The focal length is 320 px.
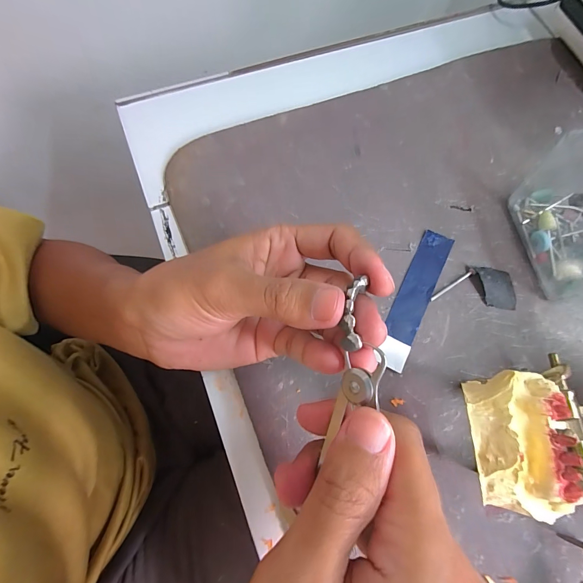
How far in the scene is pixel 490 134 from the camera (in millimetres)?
262

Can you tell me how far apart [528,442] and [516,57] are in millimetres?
327

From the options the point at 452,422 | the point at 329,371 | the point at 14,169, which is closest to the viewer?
the point at 329,371

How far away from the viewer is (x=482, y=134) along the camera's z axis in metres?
0.261

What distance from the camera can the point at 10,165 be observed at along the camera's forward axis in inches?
18.49

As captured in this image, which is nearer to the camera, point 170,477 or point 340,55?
point 340,55

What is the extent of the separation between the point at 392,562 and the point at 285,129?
0.262 meters

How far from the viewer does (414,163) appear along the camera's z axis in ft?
0.819

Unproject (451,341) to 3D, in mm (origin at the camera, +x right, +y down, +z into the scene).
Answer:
(105, 33, 210)

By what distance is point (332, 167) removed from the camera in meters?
0.246

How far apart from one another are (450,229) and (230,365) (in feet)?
0.595

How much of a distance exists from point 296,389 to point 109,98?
0.482 m

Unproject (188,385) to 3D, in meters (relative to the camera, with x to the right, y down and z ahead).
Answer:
(-0.136, 0.124, 0.425)

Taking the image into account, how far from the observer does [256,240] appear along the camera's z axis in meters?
0.170

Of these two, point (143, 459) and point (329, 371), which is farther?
point (143, 459)

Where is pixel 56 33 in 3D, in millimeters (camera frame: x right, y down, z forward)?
(-260, -285, 355)

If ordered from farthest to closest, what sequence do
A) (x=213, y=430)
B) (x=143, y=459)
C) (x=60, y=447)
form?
(x=213, y=430) → (x=143, y=459) → (x=60, y=447)

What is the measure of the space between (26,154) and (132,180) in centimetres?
14.3

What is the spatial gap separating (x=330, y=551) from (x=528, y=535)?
0.161 metres

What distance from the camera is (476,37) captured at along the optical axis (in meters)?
0.311

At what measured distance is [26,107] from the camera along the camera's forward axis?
421 mm

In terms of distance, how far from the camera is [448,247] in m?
0.227

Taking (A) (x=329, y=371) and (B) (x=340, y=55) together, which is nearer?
(A) (x=329, y=371)
